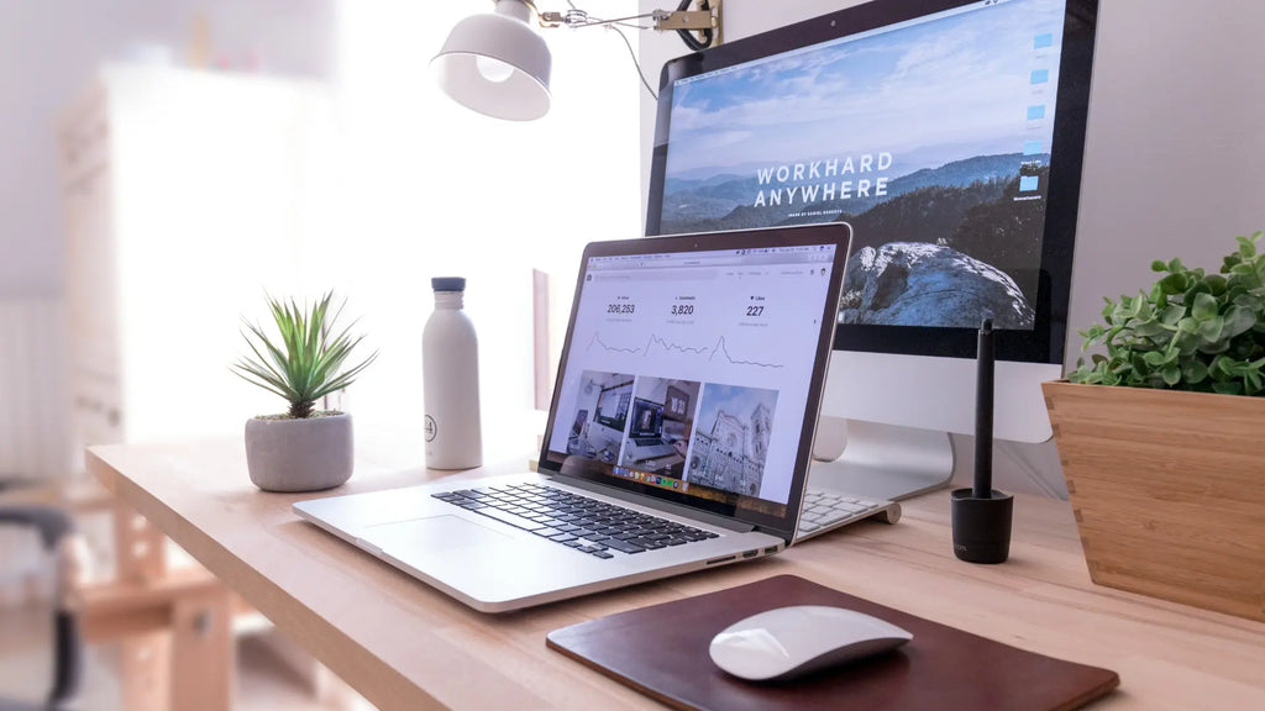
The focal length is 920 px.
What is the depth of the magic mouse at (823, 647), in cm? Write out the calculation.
Opposite edges: (712, 662), (884, 620)
True size parallel to the image plane ≈ 8.4 cm
Size in pixels = √((884 - 712)² + (662 - 620)²) = 177 px
Depth = focal length · true size / size in pixels = 920 · 8.4 / 177 = 43.7 cm
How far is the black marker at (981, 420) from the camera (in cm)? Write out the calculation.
Opposite edges: (987, 318), (981, 499)
True size parallel to the image plane ≈ 13.1 cm
Size in pixels = √((987 - 981)² + (499 - 318)²) = 181 px
Depth = focal length · true size / size in pixels = 920 · 13.1 / 181 = 66.6 cm
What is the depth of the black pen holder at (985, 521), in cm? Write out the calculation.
Opposite edges: (971, 488), (971, 563)
True size parallel to the image plane ≈ 5.4 cm
Size in pixels = 563 - 488 = 75 px
Depth = focal length · true size / size in pixels = 920 · 5.4 / 75 = 66.2 cm
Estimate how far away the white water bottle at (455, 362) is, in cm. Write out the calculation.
Opposite edges: (448, 276), (454, 471)
True size parallel to the image plane ≈ 21.4 cm
Size in pixels = √((454 - 448)² + (471 - 276)²) = 195 px
Depth = focal length · true size / size in pixels = 920 · 21.4 / 195 = 101.0 cm
